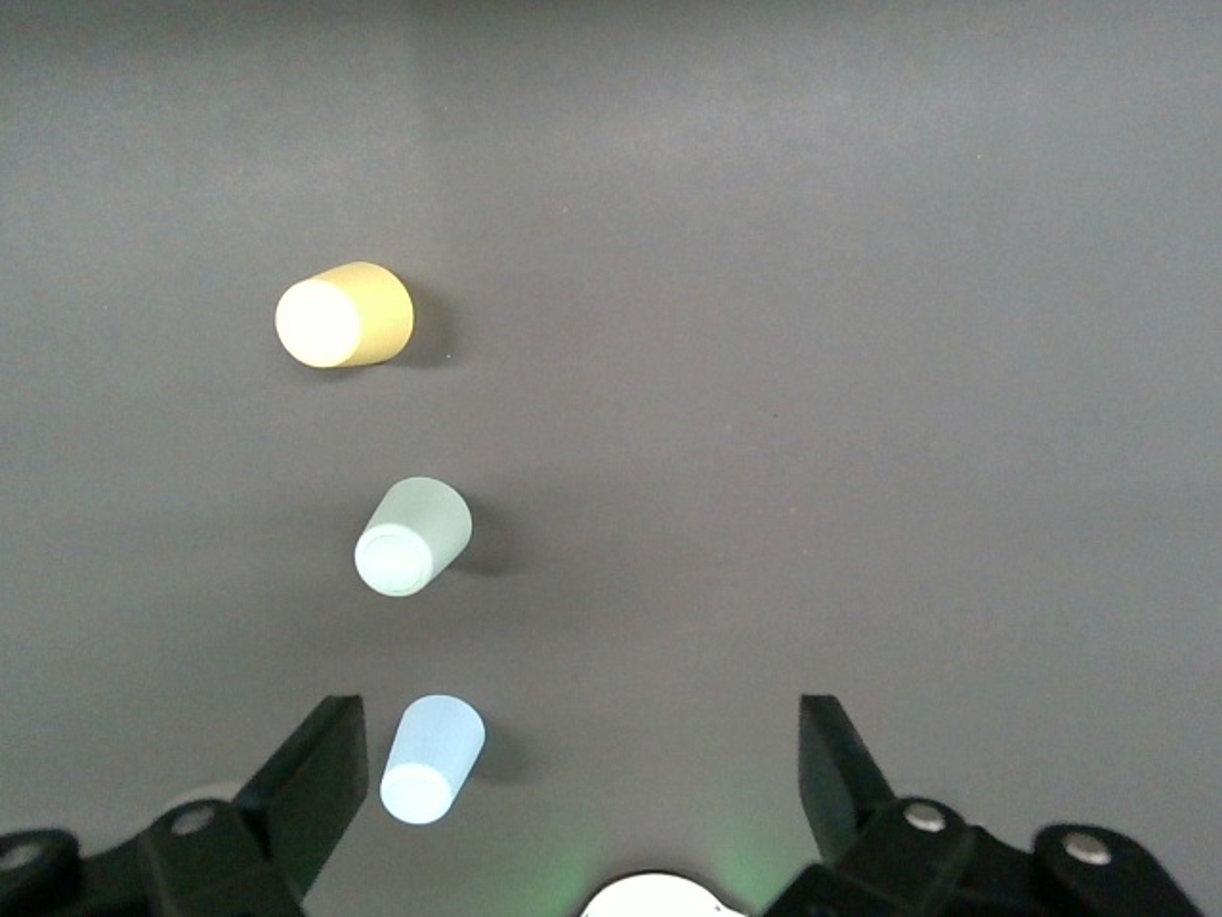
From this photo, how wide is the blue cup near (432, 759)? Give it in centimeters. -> 6.7 centimeters.
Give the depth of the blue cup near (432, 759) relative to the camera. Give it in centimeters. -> 57.9 centimeters.
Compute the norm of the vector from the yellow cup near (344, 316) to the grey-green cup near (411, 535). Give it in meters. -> 0.150 meters.
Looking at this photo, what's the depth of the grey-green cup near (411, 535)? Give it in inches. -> 19.6 inches.
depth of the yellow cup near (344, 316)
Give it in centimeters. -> 47.1 centimeters.
